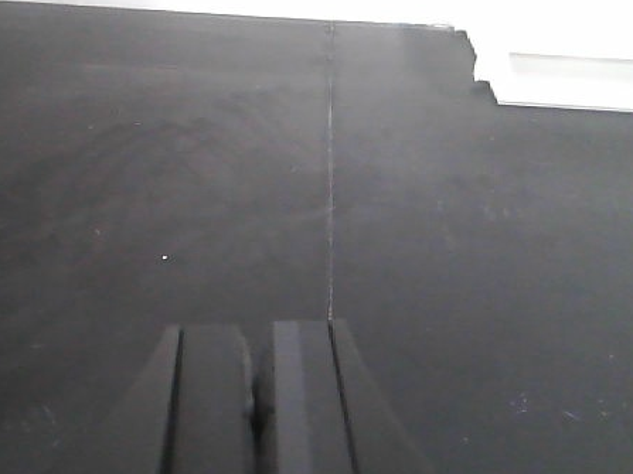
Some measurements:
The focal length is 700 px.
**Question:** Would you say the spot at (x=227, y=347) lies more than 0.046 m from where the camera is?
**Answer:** Yes.

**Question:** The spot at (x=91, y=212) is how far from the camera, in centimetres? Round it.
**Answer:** Close to 41 cm.

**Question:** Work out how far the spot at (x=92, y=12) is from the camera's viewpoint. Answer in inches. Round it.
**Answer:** It's about 29 in away.

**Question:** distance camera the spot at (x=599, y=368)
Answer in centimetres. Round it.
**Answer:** About 34 cm.

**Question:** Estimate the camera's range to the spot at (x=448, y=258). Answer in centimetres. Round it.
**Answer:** 41 cm.

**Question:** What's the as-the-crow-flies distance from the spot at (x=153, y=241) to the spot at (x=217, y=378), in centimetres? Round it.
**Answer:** ~31 cm

